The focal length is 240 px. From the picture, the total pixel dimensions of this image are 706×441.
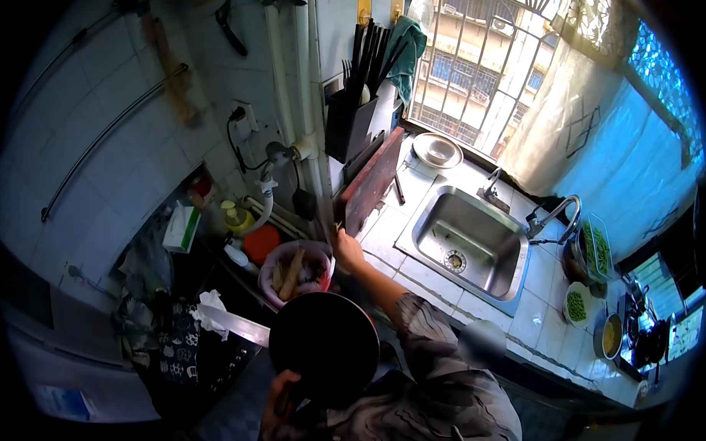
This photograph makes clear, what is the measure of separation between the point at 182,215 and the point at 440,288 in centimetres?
83.2

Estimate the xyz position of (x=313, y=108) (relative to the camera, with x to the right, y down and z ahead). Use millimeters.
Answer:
(-68, -197, 377)

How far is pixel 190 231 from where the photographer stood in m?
0.589

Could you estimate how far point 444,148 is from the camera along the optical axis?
3.087ft

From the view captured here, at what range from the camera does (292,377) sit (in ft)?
1.078

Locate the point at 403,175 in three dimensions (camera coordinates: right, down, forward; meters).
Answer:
(0.205, -0.186, 0.941)

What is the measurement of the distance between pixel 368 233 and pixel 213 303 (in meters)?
0.538

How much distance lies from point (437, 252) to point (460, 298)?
0.337 m

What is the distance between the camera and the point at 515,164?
842 millimetres

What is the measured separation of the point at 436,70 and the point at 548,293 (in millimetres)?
8714

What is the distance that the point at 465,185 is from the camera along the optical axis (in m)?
0.935

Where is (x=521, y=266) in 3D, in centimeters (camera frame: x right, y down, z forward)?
(65.3, 17.2, 73.6)

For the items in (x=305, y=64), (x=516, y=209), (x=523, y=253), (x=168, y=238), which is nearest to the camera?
(x=305, y=64)

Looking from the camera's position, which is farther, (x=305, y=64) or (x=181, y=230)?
(x=181, y=230)

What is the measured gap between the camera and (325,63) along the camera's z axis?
316mm

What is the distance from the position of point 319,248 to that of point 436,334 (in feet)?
1.642

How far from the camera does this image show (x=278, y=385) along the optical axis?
317 millimetres

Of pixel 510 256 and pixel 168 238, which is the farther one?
pixel 510 256

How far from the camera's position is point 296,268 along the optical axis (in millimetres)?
733

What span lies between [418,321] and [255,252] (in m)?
0.569

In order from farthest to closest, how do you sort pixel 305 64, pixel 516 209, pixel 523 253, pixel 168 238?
pixel 516 209
pixel 523 253
pixel 168 238
pixel 305 64

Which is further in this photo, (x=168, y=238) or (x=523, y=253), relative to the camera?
(x=523, y=253)

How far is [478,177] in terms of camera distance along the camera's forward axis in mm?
964
